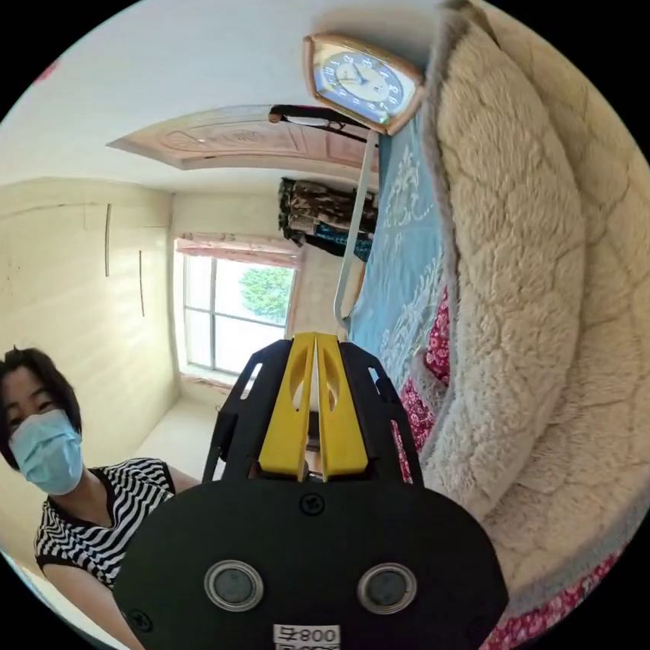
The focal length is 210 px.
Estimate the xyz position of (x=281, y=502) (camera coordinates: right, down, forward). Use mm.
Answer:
(-10, 44, 41)

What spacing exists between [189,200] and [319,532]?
311.4 cm

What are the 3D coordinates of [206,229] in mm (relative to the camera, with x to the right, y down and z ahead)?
(-1431, -1190, 2241)

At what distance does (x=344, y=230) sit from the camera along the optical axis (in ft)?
5.22

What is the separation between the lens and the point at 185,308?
2803mm

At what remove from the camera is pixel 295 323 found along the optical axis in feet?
8.66

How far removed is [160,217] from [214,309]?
1484mm

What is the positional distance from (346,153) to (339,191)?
0.41 meters

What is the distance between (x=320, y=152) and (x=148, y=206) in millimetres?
2227

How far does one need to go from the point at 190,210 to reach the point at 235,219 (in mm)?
679

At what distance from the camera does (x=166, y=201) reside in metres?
2.05

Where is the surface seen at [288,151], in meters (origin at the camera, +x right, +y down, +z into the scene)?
(-0.222, -1.140, 1.133)

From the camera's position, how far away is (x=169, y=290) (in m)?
2.61

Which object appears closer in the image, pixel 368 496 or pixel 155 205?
pixel 368 496

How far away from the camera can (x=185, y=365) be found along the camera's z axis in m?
3.05

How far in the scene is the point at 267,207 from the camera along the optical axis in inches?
83.56

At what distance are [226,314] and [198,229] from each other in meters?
1.19

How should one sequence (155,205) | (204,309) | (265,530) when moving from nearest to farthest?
(265,530)
(155,205)
(204,309)

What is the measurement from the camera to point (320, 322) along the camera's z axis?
2.61m

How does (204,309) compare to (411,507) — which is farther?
(204,309)

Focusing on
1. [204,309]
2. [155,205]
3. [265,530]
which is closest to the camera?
[265,530]

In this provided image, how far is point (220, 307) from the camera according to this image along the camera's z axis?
2.76m

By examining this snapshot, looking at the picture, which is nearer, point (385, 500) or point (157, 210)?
point (385, 500)
